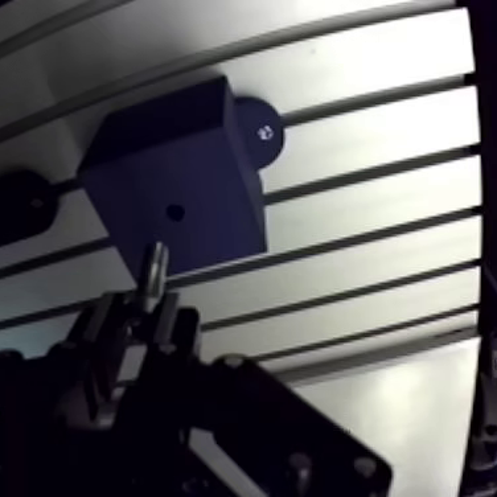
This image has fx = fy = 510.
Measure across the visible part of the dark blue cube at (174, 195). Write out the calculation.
True size ≈ 9.6 cm
Endpoints: (145, 103), (198, 268)
Apparent size = √((198 - 145)² + (268 - 103)²) = 173 px
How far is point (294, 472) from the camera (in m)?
0.09
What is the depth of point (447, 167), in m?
0.31
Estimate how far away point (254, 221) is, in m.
0.25
